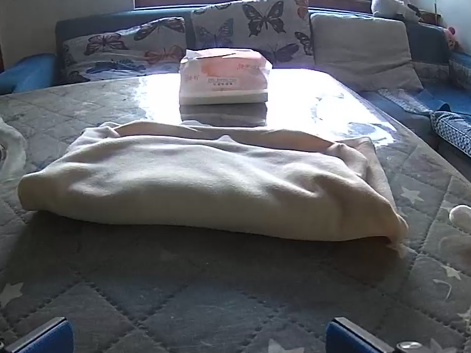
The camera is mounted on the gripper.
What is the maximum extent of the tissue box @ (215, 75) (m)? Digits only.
0.114
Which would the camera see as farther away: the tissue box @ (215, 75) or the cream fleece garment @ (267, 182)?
tissue box
